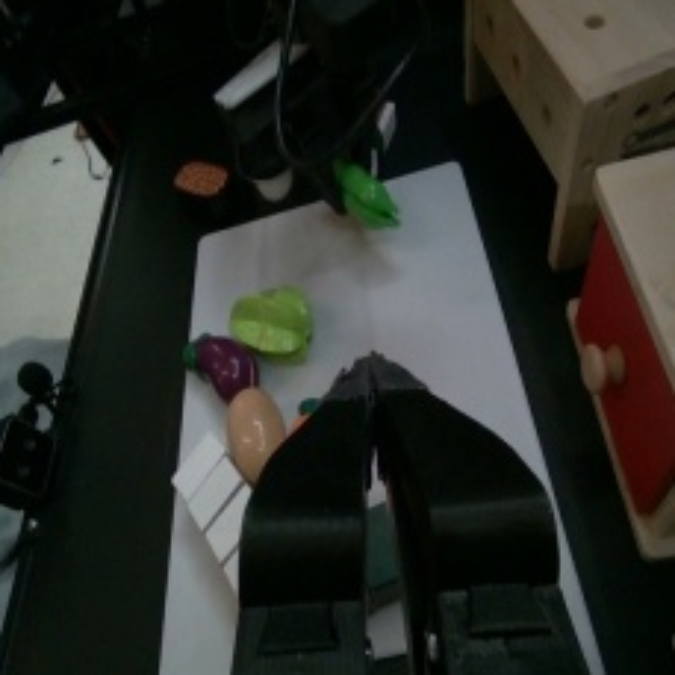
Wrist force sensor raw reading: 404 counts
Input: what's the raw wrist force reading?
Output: The wrist force sensor reads 404 counts.
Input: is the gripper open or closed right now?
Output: Closed, or very nearly
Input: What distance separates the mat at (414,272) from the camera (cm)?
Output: 38.9 cm
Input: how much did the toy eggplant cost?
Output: Can't tell from the photo
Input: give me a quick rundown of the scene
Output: A black gripper points out over a white board on a dark surface, with toy food on it including a purple eggplant, a brown egg-shaped piece and some green items. To the right are a wooden piece with holes and a wooden box with a red front and a round knob. Dark equipment and cables sit at the back, and a screen-like panel is along the left edge.
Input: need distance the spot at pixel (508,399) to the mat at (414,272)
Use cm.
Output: 11.5 cm
